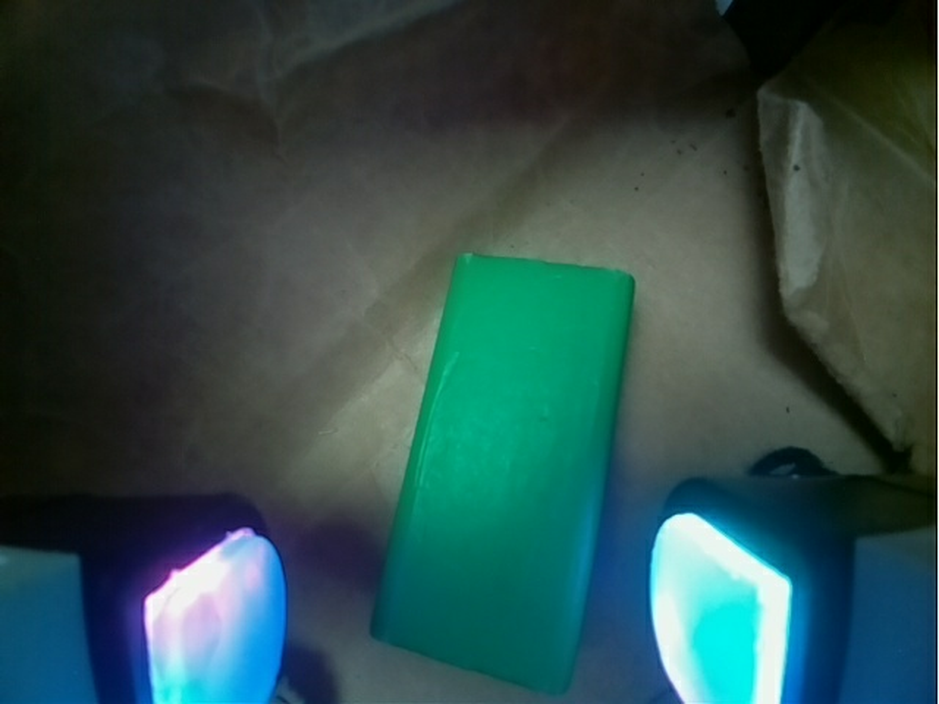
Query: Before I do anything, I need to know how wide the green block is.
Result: 2.8 centimeters
